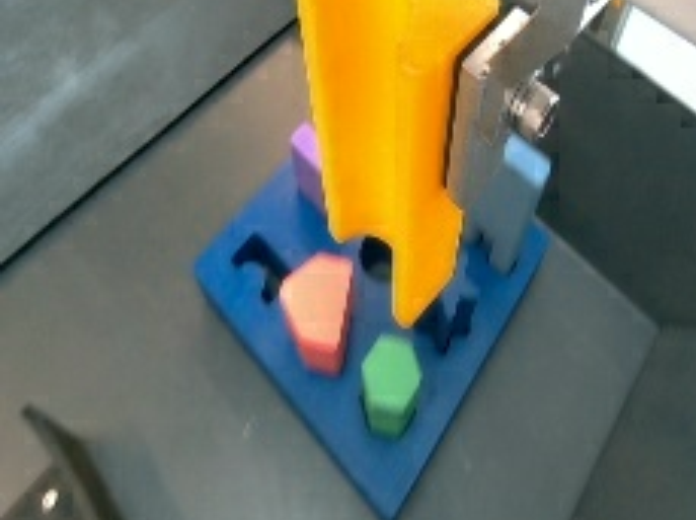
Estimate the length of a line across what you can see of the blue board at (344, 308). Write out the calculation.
Physical span: about 23.8 cm
Edges: (219, 236), (472, 381)
Span in pixels = sqrt((472 - 219)^2 + (381 - 236)^2) = 292 px
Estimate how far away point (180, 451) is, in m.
0.395
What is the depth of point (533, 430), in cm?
40.7
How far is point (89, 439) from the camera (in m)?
0.397
